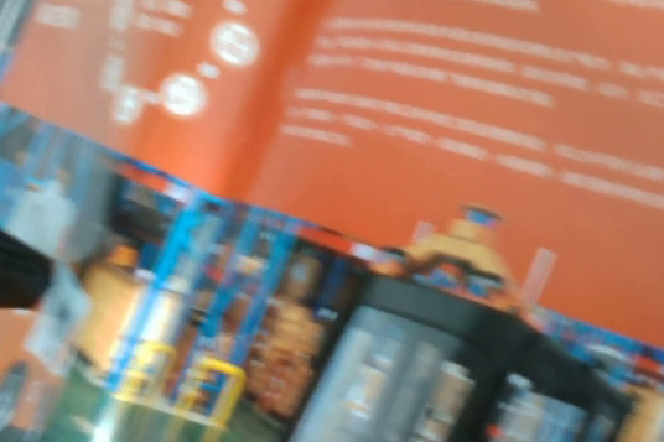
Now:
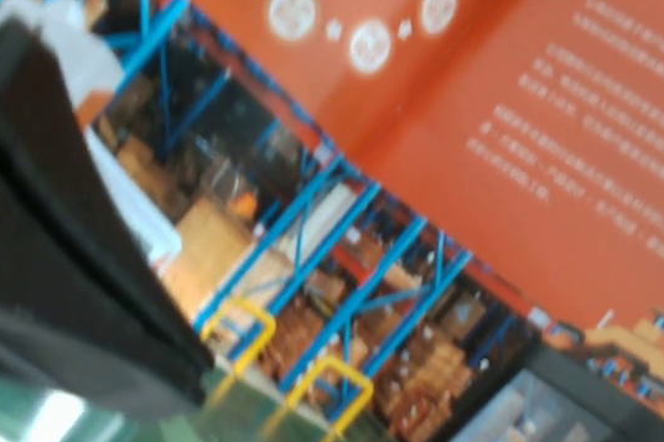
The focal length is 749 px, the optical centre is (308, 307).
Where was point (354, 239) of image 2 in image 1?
[213, 250]
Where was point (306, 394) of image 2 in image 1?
[193, 400]
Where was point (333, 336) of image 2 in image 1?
[206, 338]
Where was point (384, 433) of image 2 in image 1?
[253, 411]
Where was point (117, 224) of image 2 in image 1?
moved
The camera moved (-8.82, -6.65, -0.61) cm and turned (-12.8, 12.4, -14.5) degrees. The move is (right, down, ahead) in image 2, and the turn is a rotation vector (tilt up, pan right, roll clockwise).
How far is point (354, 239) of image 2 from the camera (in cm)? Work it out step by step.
Match in image 1: (213, 250)
Lens distortion: small
Corrected for the turn = (213, 250) rotated by (12.8, -12.4, 14.5) degrees = (75, 23)
Parallax in x = 75 - 354 = -279 px
Pixels from centre = 75 - 308 = -233 px
Depth = (focal length * move right - pixels from centre * move ahead) / parallax = (749 * (-8.82) - (-233) * (-0.61)) / (-279) = (-6606.18 - 142.13) / (-279) = -6748.31 / (-279) = 24.2 cm
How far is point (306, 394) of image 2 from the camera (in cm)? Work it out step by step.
Match in image 1: (193, 400)
Lens distortion: small
Corrected for the turn = (193, 400) rotated by (12.8, -12.4, 14.5) degrees = (20, 178)
Parallax in x = 20 - 306 = -286 px
Pixels from centre = 20 - 308 = -288 px
Depth = (focal length * move right - pixels from centre * move ahead) / parallax = (749 * (-8.82) - (-288) * (-0.61)) / (-286) = (-6606.18 - 175.68) / (-286) = -6781.86 / (-286) = 23.7 cm
